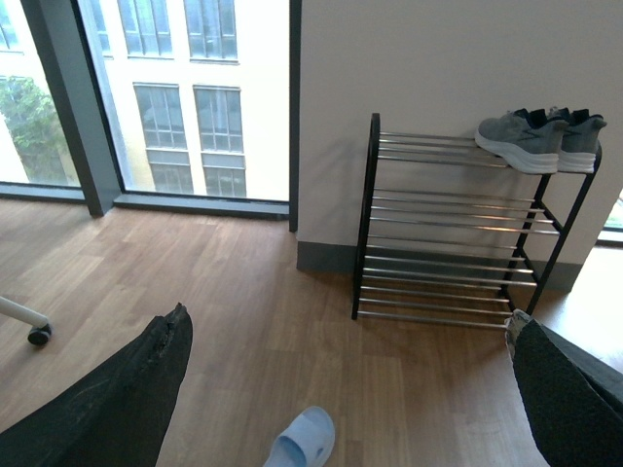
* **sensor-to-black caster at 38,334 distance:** 39.0 in
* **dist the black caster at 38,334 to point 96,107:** 36.0 in
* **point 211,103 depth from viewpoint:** 57.7 in
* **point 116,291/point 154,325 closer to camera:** point 154,325
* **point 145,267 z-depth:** 50.0 in
